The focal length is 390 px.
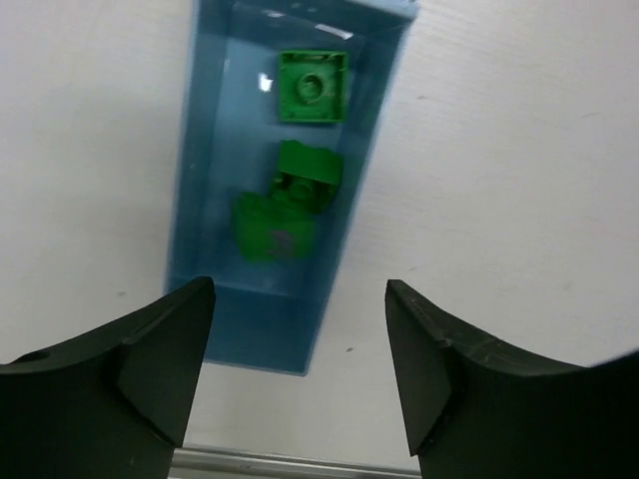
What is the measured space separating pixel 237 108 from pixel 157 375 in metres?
0.151

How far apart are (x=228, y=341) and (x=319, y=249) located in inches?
2.71

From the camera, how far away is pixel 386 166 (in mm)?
229

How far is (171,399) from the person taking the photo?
0.354ft

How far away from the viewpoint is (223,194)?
22.5cm

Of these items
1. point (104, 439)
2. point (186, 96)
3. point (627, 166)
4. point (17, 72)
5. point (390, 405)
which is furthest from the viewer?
point (390, 405)

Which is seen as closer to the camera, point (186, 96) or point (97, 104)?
point (186, 96)

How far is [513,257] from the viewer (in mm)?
260

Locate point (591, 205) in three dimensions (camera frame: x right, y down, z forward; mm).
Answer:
(178, -24, 247)

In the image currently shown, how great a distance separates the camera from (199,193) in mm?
201

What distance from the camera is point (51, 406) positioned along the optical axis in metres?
0.059

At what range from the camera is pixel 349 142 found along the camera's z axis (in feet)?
0.622

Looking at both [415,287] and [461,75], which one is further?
[415,287]

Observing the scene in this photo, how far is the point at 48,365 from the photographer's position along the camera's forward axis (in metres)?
0.067

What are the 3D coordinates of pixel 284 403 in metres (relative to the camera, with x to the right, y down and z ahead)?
(-0.022, 0.125, 0.304)

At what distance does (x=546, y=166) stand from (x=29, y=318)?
0.344m

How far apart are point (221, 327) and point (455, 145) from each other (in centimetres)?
16.8
